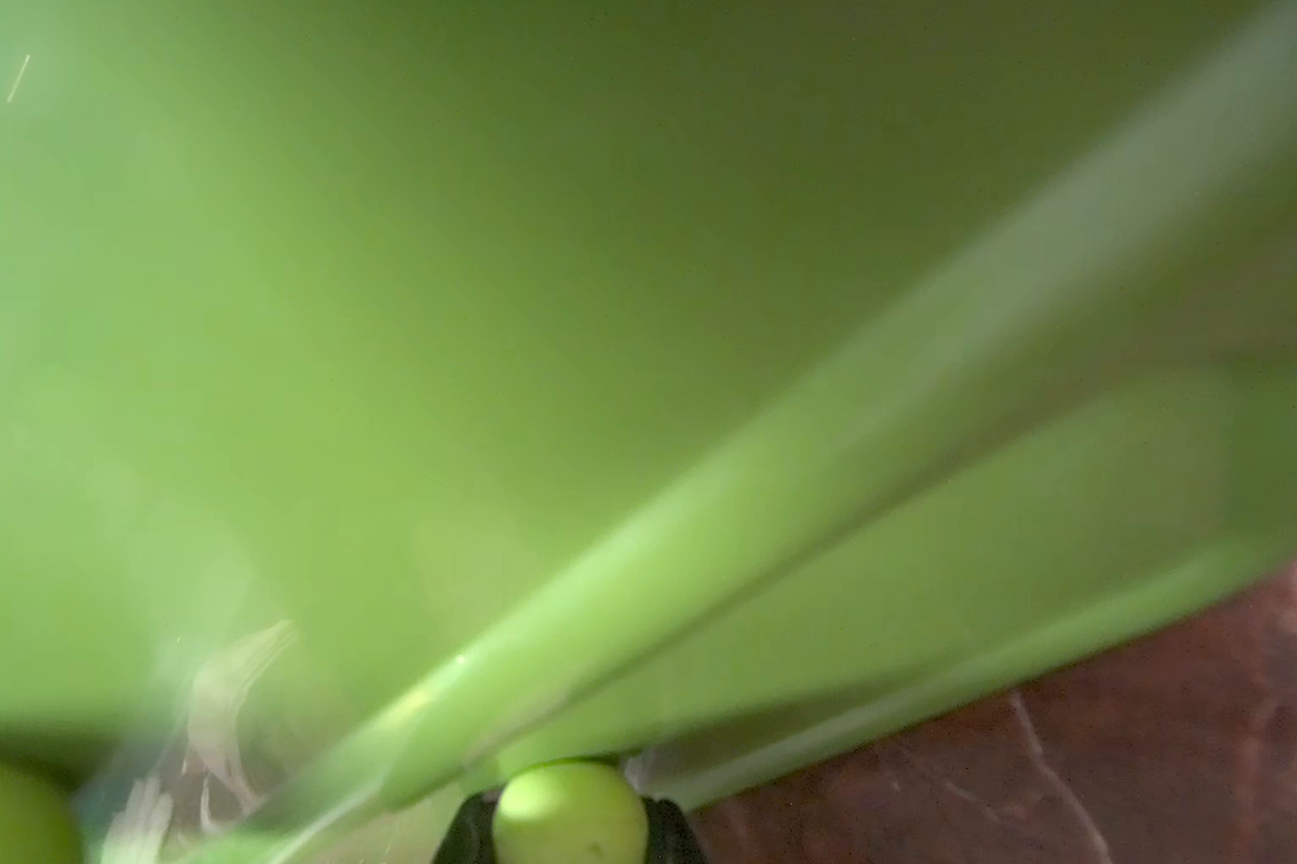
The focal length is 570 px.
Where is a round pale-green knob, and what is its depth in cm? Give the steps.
Location: (569, 851)
Edges: (494, 855), (648, 855)
Apparent size = 648 - 494 = 154 px
Physical size ≈ 2.1 cm
Depth = focal length × physical size / apparent size = 570 × 2.1 / 154 = 7.8 cm
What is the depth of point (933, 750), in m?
0.093
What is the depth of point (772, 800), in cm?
10.7
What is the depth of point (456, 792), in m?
0.091
